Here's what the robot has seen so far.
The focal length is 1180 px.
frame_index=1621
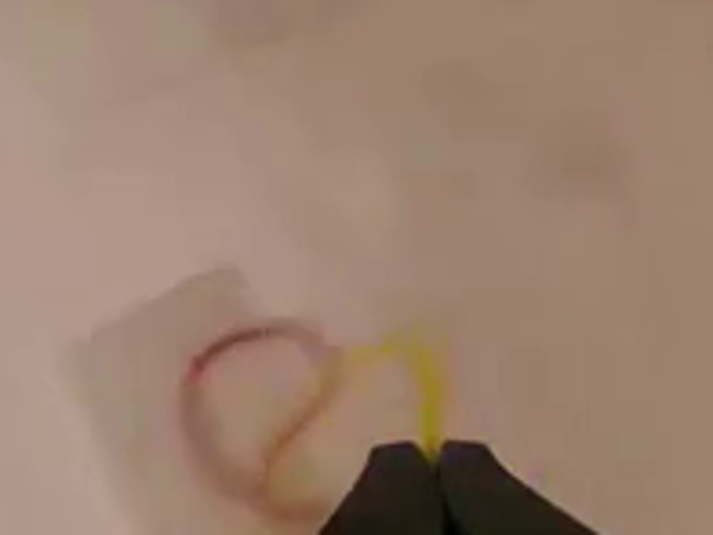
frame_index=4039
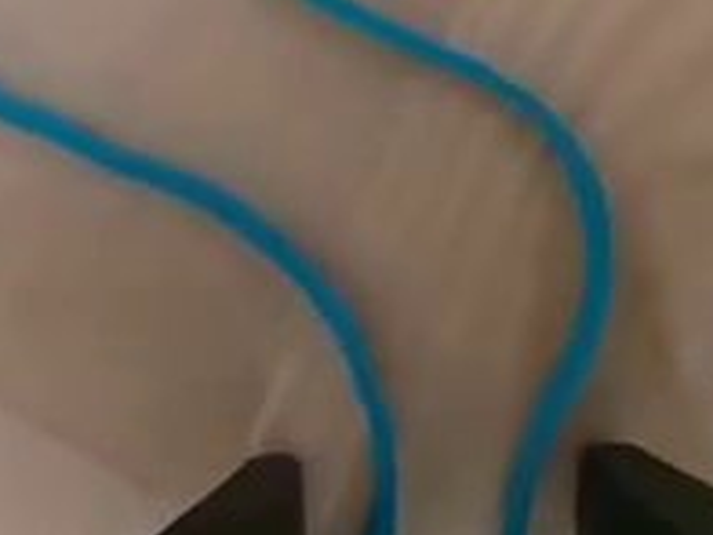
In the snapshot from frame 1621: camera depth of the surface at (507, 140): 28.3 cm
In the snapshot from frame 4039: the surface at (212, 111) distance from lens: 9.3 cm
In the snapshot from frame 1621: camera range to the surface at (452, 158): 28.3 cm
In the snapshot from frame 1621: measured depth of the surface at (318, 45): 28.8 cm
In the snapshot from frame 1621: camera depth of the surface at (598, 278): 27.8 cm
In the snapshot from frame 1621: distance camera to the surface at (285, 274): 28.2 cm
